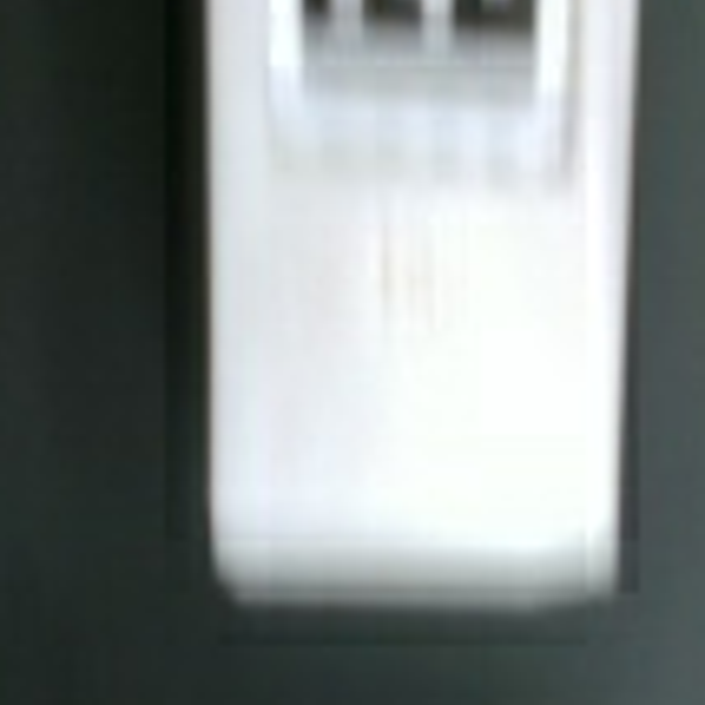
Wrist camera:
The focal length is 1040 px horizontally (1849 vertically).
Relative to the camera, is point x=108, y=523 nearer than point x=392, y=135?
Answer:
No.
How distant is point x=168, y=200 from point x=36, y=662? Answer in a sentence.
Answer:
The vector from point x=36, y=662 to point x=168, y=200 has a length of 1.4 in.
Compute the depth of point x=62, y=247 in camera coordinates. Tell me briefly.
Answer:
The z-distance from the camera to point x=62, y=247 is 4.8 in.
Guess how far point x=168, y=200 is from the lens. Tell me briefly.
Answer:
The z-distance from the camera to point x=168, y=200 is 4.8 in.
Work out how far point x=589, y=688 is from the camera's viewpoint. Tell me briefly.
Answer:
The distance from the camera to point x=589, y=688 is 5.0 in.
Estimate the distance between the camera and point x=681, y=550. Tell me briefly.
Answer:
The depth of point x=681, y=550 is 5.0 in.
